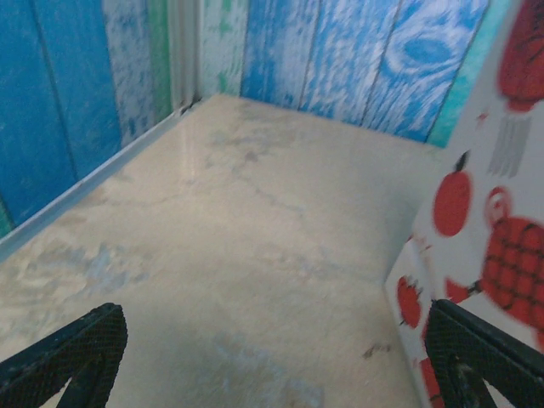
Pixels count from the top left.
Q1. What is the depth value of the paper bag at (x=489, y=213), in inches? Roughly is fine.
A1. 5 in

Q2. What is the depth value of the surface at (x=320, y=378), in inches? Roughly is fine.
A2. 8 in

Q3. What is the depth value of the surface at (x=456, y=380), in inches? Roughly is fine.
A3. 3 in

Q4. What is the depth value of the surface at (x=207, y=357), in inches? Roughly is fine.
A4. 8 in

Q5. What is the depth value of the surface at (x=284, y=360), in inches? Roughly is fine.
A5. 8 in

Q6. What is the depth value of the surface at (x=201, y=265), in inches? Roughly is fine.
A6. 10 in

